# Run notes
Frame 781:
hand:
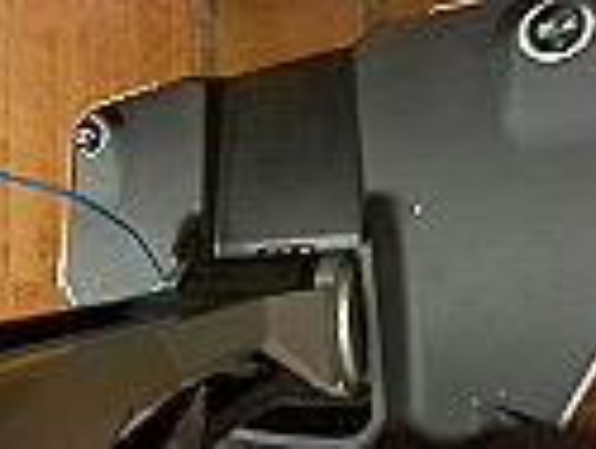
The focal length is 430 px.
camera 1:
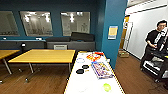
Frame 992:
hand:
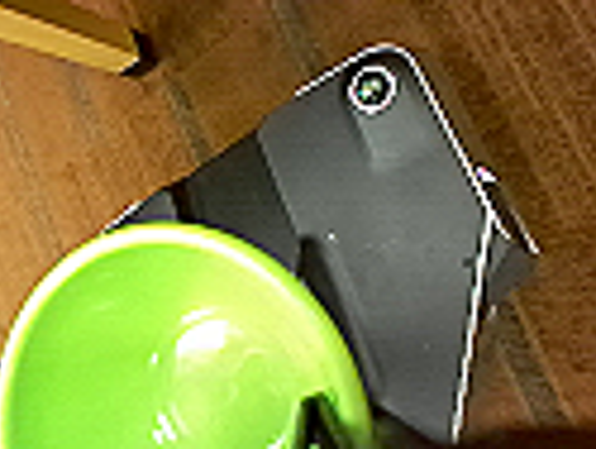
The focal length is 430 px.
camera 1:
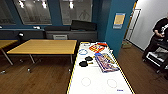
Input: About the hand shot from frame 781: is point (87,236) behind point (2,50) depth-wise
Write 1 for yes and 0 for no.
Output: 0
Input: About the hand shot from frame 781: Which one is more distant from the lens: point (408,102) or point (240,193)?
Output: Point (240,193)
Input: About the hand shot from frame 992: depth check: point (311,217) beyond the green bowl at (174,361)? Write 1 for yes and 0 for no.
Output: 1
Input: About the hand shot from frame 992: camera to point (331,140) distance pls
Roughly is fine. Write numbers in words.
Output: Fifty-three centimetres
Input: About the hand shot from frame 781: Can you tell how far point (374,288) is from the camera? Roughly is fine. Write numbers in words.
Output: Thirty-nine centimetres
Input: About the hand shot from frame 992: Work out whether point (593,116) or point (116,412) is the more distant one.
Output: Point (593,116)
